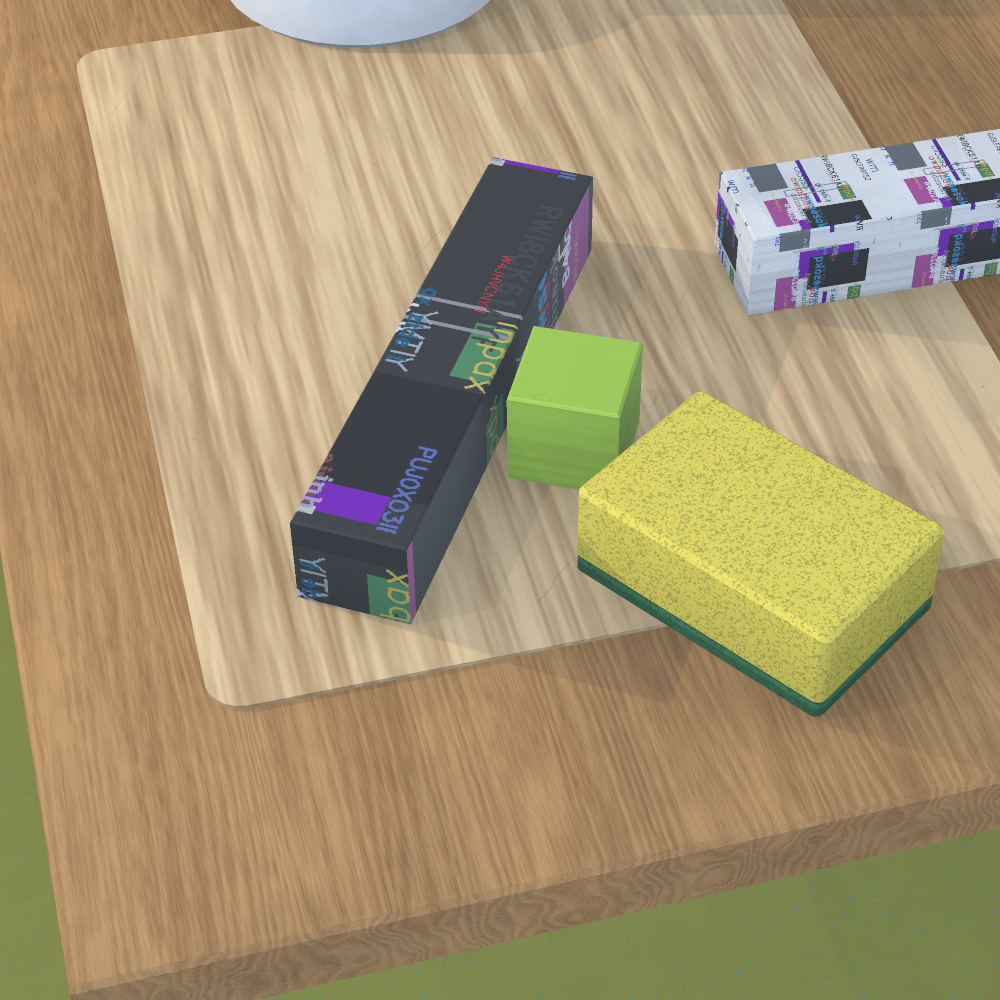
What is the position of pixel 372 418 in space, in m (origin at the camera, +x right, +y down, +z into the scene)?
(-0.044, -0.028, 0.788)

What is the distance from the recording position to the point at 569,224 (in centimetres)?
86.2

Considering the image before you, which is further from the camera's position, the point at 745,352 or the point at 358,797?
the point at 745,352

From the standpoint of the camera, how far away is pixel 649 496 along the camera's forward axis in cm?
75.8

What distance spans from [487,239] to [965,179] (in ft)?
0.61

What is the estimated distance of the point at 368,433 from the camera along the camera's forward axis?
0.78 meters

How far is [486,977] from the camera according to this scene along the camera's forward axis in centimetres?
148.8

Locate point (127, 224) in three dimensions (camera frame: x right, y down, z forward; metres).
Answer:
(-0.149, -0.110, 0.924)

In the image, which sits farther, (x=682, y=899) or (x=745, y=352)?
(x=745, y=352)

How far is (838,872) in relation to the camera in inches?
60.73

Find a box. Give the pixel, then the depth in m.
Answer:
(441, 394), 0.796 m

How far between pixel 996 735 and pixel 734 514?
0.11 m

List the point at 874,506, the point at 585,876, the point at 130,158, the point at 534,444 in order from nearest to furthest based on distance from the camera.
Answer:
the point at 585,876 < the point at 874,506 < the point at 534,444 < the point at 130,158

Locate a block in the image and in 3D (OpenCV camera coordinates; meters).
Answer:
(572, 406), at (0.025, -0.032, 0.788)

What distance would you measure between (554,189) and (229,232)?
13.6 cm

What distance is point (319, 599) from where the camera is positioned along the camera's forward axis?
0.78 meters

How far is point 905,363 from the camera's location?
86.1cm

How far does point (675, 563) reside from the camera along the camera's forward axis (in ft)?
2.45

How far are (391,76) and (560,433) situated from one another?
262 millimetres
